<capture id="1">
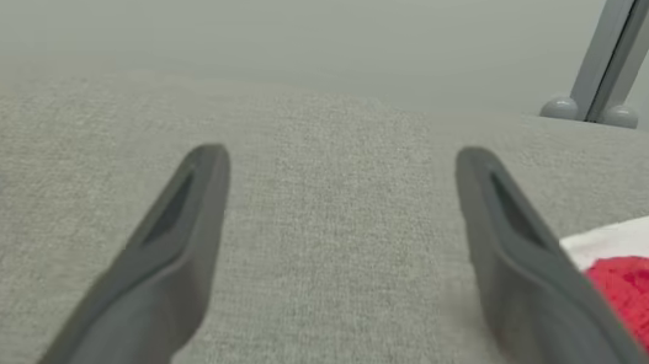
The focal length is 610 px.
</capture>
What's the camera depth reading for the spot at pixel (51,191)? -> around 25.3 cm
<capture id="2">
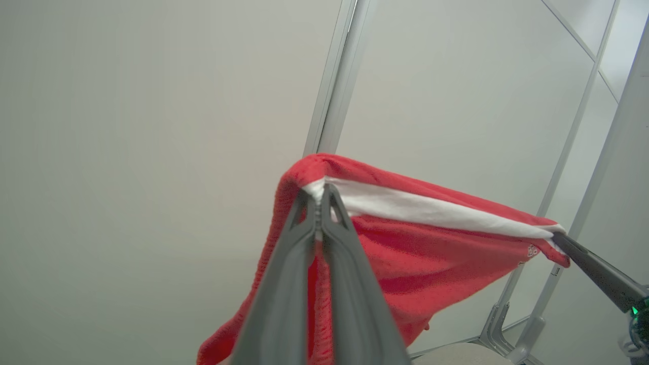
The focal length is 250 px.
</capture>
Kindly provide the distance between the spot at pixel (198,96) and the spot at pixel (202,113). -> around 2.8 cm
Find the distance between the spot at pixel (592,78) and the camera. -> around 85.1 cm
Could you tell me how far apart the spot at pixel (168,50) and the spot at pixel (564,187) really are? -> around 129.4 cm
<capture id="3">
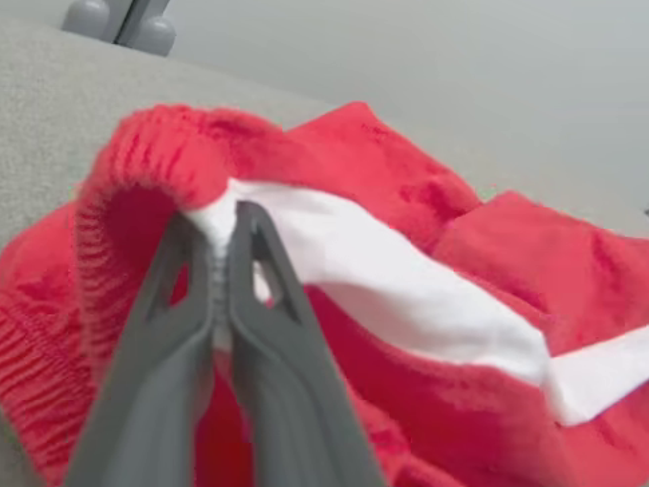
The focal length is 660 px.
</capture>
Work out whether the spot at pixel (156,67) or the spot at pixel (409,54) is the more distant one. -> the spot at pixel (409,54)
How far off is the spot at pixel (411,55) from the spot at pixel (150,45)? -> around 30.6 cm
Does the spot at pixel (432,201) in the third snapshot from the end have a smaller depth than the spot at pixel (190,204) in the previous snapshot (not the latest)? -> yes
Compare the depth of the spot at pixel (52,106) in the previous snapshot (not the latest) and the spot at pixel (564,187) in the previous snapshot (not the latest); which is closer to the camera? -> the spot at pixel (52,106) in the previous snapshot (not the latest)
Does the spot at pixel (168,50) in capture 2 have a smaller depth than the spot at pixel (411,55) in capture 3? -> yes
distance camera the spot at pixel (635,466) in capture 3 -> around 22.3 cm
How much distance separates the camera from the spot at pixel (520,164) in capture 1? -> around 31.0 cm
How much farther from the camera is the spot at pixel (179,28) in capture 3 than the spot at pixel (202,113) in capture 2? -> 24.4 cm
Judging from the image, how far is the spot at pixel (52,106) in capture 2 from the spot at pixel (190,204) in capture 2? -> around 22.0 cm
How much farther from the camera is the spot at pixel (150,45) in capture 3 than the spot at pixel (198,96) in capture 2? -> 24.8 cm
